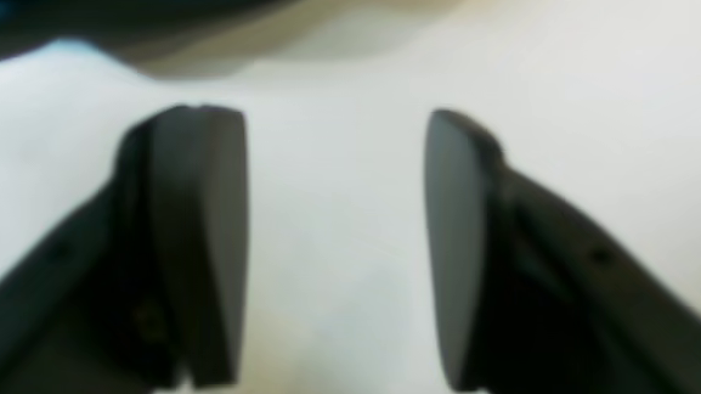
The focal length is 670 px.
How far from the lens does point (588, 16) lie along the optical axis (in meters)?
0.218

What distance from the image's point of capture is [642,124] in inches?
8.49

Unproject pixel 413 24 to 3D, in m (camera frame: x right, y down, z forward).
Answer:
(0.020, -0.055, 0.214)

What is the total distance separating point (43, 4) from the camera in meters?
0.208

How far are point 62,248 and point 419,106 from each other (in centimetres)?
14.5

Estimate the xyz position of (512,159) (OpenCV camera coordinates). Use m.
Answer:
(0.051, -0.012, 0.212)

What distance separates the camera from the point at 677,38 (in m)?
0.219

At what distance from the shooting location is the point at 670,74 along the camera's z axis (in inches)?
8.59

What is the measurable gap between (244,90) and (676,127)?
138 mm

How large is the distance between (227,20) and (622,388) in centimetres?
17.4

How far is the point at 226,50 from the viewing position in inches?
8.25

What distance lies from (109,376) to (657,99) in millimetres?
193

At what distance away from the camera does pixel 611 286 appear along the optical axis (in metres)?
0.075

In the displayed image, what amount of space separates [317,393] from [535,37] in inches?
5.17

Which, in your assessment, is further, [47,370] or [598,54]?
[598,54]

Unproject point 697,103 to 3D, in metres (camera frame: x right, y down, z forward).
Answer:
(0.112, -0.030, 0.218)

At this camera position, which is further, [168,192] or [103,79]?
[103,79]

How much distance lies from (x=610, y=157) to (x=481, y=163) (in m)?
0.138

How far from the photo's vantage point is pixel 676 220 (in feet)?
0.699

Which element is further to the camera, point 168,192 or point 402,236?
point 402,236

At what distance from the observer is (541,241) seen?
84mm
